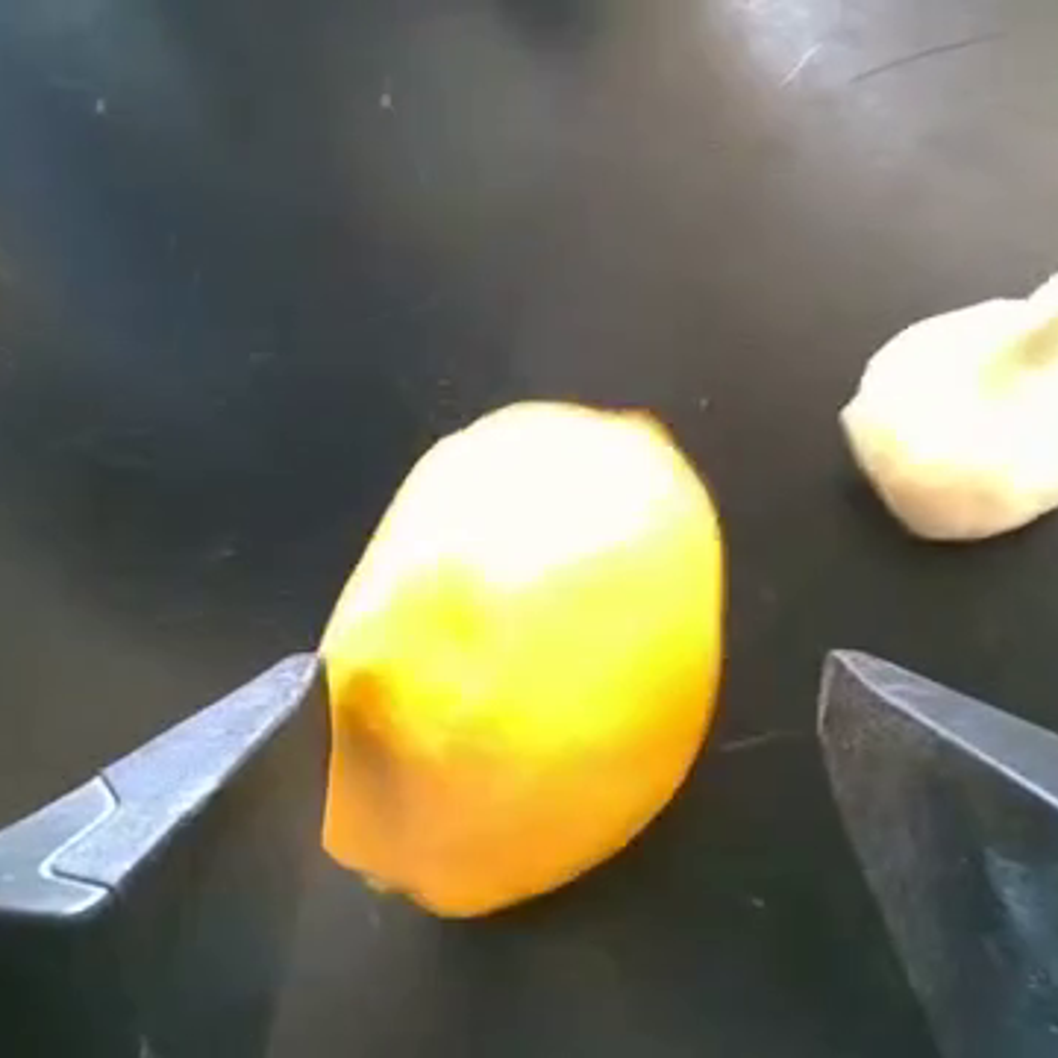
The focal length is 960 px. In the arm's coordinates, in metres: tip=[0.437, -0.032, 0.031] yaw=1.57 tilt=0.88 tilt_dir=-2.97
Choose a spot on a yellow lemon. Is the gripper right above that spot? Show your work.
Yellow lemon: pixel (530, 662)
Going straight down, the gripper lands at: (596, 701)
Offset right in the image: about -0.006 m
Offset up in the image: about 0.003 m
Image right, in the arm's axes = (cos(yaw), sin(yaw)) = (cos(1.57), sin(1.57)) = (0.001, 1.000)
Image up, in the arm's axes = (-sin(yaw), cos(yaw)) = (-1.000, 0.001)
Move = offset right * image right + offset up * image up = -0.006 * (0.001, 1.000) + 0.003 * (-1.000, 0.001) = (-0.003, -0.006) m
New position = tip + move = (0.437, -0.032) + (-0.003, -0.006) = (0.434, -0.038) m
Length of the move = sqrt((-0.003)^2 + (-0.006)^2) = 0.007 m
Lined up (within 0.02 m)? 0.007 < 0.02, so yes
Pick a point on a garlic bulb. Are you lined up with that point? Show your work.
Garlic bulb: pixel (980, 412)
Going straight down, the gripper lands at: (596, 701)
Offset right in the image: about 0.054 m
Offset up in the image: about 0.041 m
Image right, in the arm's axes = (cos(yaw), sin(yaw)) = (cos(1.57), sin(1.57)) = (0.001, 1.000)
Image up, in the arm's axes = (-sin(yaw), cos(yaw)) = (-1.000, 0.001)
Move = offset right * image right + offset up * image up = 0.054 * (0.001, 1.000) + 0.041 * (-1.000, 0.001) = (-0.041, 0.054) m
New position = tip + move = (0.437, -0.032) + (-0.041, 0.054) = (0.396, 0.022) m
Length of the move = sqrt((-0.041)^2 + 0.054^2) = 0.068 m
Lined up (within 0.02 m)? 0.068 >= 0.02, so no
